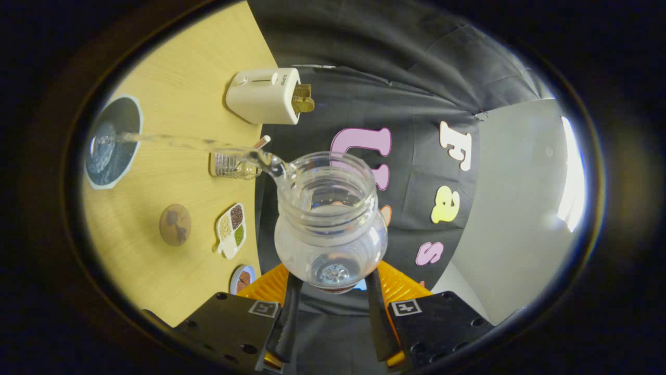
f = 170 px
What's the z-distance of the surface at (399,227) from the camera?
[A] 0.83 m [B] 6.77 m [C] 3.36 m [D] 1.67 m
[A]
What's the z-distance of the surface at (412,231) from the camera?
[A] 0.53 m [B] 0.33 m [C] 0.84 m [D] 0.21 m
[C]
What's the z-distance of the surface at (439,106) from the camera?
[A] 1.21 m [B] 0.75 m
[B]
What's the z-distance of the surface at (362,316) from the camera?
[A] 0.52 m [B] 0.87 m
[B]
What's the z-distance of the surface at (438,118) from the camera?
[A] 0.38 m [B] 0.77 m [C] 1.57 m [D] 0.19 m
[B]
What's the z-distance of the surface at (444,286) from the camera?
[A] 3.66 m [B] 1.66 m [C] 1.12 m [D] 2.46 m
[C]
What depth would a depth sensor at the camera report for the surface at (268,236)?
[A] 0.44 m [B] 0.75 m [C] 0.26 m
[B]
Straight-line distance, the surface at (412,231) to the surface at (438,118)?
[A] 0.76 m [B] 1.10 m
[A]
